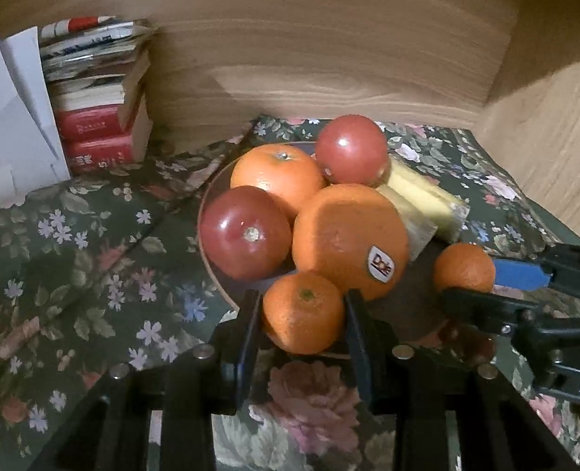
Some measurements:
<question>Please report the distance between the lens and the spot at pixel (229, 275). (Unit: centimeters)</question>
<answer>Depth: 15.3 centimeters.</answer>
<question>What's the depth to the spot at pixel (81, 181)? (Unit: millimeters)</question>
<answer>About 167 millimeters from the camera.</answer>
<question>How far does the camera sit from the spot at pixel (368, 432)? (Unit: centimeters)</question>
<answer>It's 11.8 centimeters away.</answer>
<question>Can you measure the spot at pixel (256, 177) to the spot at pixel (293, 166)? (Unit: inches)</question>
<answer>They're about 0.9 inches apart.</answer>
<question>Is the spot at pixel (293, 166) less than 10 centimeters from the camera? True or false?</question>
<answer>false</answer>
